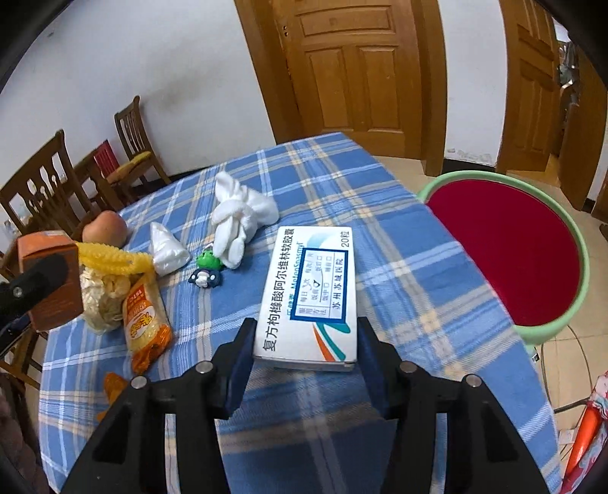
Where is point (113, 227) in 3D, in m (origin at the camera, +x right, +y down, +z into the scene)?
(-0.269, -0.052, 0.243)

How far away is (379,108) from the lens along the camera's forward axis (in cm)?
112.9

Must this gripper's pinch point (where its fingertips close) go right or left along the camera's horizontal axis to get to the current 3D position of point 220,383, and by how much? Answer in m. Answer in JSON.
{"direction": "left", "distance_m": 0.030}

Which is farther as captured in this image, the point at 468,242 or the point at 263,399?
the point at 468,242

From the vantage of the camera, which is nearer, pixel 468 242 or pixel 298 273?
pixel 298 273

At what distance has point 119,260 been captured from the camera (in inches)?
5.92

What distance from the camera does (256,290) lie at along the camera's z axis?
0.569 ft

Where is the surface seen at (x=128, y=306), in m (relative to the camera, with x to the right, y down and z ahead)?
(-0.157, 0.038, 0.162)

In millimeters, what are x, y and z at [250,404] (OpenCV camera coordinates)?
(-32, 83, 119)

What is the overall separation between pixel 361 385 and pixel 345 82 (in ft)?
4.919

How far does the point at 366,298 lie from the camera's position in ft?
0.497

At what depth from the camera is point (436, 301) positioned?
13.8 cm

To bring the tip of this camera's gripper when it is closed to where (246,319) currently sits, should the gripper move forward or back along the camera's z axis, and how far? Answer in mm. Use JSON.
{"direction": "back", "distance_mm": 20}

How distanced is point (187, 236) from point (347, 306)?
0.207 meters

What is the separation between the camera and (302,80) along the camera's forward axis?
3.647 ft

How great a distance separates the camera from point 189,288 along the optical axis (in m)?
0.186

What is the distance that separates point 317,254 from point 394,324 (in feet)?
0.215

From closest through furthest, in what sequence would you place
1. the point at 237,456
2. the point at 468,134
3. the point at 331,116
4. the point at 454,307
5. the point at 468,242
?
the point at 237,456
the point at 454,307
the point at 468,242
the point at 468,134
the point at 331,116

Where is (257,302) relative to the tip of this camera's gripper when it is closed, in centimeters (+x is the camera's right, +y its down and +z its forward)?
(-3.6, -0.9, 3.7)

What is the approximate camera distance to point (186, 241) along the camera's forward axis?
0.236 meters

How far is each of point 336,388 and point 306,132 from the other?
1.607m

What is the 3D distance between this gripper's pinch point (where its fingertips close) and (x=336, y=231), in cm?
6.2

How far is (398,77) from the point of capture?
925 mm

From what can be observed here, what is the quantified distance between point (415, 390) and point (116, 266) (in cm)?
21.7

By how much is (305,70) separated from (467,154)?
106.8 cm

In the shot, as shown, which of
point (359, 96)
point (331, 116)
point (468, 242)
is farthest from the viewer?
point (331, 116)
